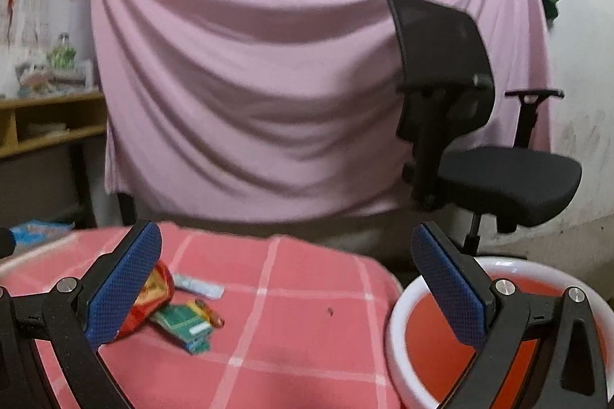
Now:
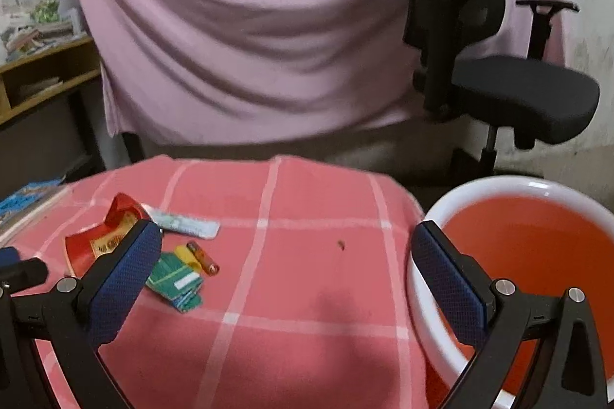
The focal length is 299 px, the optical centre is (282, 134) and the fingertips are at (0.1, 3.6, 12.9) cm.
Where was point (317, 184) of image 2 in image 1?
[311, 261]
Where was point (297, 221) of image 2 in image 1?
[293, 290]
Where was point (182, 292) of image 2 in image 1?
[195, 336]
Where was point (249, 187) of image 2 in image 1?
[251, 260]
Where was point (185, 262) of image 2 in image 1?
[197, 313]
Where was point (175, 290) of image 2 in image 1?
[189, 335]
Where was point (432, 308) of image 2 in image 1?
[407, 361]
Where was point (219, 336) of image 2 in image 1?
[226, 375]
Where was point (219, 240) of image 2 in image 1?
[224, 301]
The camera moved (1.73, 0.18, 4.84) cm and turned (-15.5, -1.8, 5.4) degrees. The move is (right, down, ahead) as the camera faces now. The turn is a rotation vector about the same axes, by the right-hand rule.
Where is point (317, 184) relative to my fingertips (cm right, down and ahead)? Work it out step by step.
Same point in image 1: (311, 261)
Lens distortion: too large to triangulate
Depth by eye ≈ 28.6 cm
Right of the camera ≈ 3.5 cm
Down from the camera ≈ 4.8 cm
Offset = (right, down, depth) - fingertips = (3.5, 4.8, 28.6) - (0.1, 3.6, 12.9) = (3.4, 1.2, 15.7) cm
Between the fingers? no
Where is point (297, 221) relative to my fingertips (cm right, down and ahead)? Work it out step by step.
Same point in image 1: (293, 290)
Lens distortion: too large to triangulate
Depth by eye ≈ 24.7 cm
Right of the camera = (x - centre x) × depth / focal length = (297 - 282) × 24.7 / 299 = 1.2 cm
Down from the camera = (y - centre y) × depth / focal length = (221 - 134) × 24.7 / 299 = 7.2 cm
Offset = (right, down, depth) - fingertips = (1.2, 7.2, 24.7) - (0.1, 3.6, 12.9) = (1.1, 3.6, 11.8) cm
Between the fingers? no
